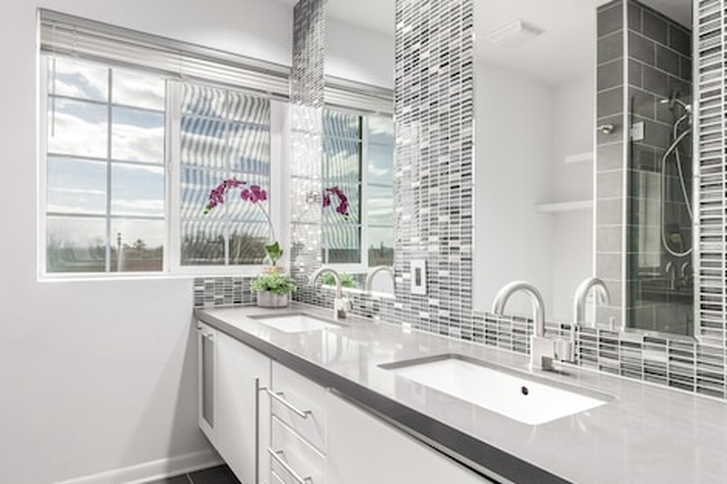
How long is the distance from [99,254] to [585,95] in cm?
222

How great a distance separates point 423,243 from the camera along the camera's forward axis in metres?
1.77

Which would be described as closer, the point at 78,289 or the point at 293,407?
the point at 293,407

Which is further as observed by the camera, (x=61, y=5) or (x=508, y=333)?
(x=61, y=5)

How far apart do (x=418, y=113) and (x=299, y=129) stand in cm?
103

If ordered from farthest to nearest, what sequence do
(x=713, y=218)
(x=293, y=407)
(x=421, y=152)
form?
1. (x=421, y=152)
2. (x=293, y=407)
3. (x=713, y=218)

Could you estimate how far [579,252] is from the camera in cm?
125

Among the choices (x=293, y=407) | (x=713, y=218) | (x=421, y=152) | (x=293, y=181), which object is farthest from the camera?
(x=293, y=181)

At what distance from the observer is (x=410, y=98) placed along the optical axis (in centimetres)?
185

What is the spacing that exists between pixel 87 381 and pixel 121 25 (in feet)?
5.58

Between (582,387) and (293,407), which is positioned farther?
(293,407)

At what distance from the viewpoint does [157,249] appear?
2.46 metres

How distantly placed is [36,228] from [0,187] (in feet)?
0.69

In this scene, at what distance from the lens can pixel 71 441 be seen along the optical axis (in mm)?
2071

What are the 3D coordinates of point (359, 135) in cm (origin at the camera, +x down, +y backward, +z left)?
(-48, -215, 2)

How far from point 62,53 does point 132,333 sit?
134 centimetres

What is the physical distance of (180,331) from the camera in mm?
2353

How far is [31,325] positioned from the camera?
6.56ft

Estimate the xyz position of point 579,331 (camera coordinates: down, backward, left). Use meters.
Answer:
(0.24, -1.25, -0.56)

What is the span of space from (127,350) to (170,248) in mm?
564

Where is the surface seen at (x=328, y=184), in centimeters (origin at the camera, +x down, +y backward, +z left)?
(-29, -238, 18)

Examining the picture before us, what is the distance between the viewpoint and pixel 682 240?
3.47 feet

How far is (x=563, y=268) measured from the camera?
1.28 meters
